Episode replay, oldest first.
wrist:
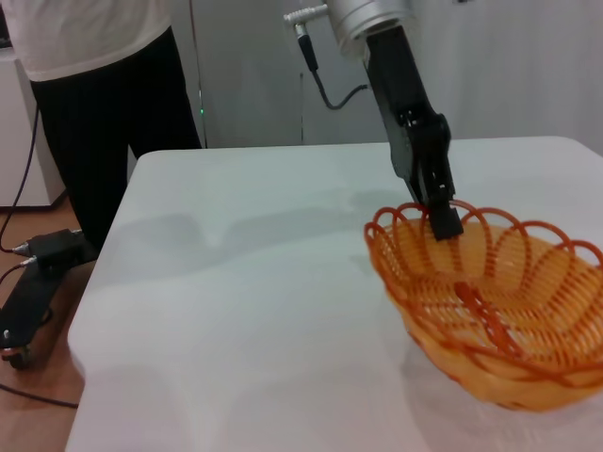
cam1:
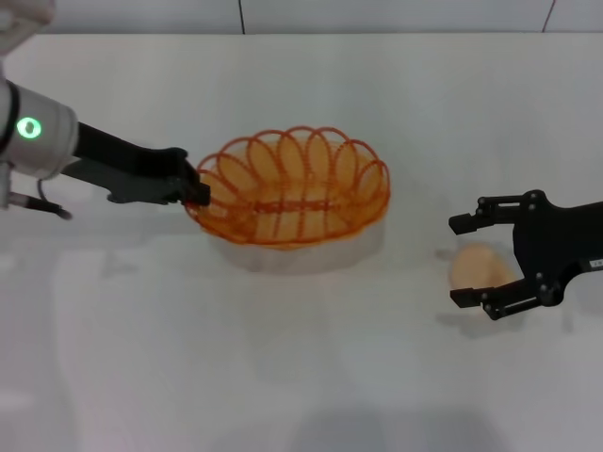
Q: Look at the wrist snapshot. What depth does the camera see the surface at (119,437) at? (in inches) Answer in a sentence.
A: It's roughly 13.5 inches from the lens.
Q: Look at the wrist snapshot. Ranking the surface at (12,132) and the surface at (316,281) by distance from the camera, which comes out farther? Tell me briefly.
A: The surface at (12,132).
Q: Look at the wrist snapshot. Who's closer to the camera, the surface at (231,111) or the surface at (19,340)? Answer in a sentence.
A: The surface at (19,340) is nearer.
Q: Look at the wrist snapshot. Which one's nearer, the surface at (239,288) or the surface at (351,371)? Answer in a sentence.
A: That would be the surface at (351,371).
